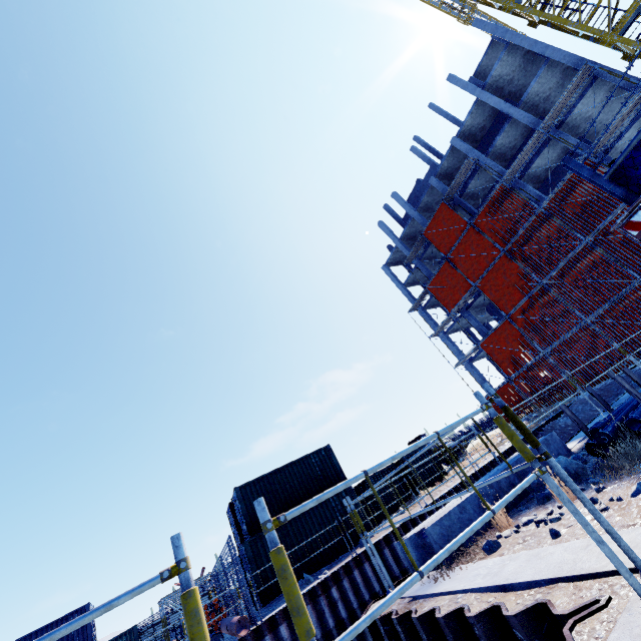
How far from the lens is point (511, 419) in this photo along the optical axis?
247 cm

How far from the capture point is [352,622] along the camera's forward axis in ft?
35.9

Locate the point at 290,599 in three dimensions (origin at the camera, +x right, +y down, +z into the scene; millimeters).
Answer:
(-123, 1159, 1332)

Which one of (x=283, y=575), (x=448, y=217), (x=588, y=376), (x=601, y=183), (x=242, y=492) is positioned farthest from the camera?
(x=448, y=217)

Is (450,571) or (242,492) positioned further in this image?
(242,492)

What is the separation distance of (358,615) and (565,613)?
12.1 metres

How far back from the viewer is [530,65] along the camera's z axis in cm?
2870

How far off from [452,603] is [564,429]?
20.5 meters

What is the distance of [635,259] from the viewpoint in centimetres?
2183

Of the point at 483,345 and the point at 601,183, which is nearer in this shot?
the point at 601,183

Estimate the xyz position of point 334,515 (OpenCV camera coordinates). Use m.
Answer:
(0.69, 9.90, 16.28)

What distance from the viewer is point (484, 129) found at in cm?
3200

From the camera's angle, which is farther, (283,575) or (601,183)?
(601,183)

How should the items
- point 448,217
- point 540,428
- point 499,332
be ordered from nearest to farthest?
point 540,428, point 499,332, point 448,217

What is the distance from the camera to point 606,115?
25.9 m

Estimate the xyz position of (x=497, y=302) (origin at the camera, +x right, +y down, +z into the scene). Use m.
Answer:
(15.65, -1.55, 28.38)

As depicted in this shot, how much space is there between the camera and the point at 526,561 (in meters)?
3.16

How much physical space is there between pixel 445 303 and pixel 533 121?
648 inches

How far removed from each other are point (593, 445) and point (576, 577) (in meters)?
3.15

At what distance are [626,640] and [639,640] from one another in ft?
0.22

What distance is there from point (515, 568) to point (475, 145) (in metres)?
38.9

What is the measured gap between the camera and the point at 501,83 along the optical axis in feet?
94.1

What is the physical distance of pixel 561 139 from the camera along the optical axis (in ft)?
78.9
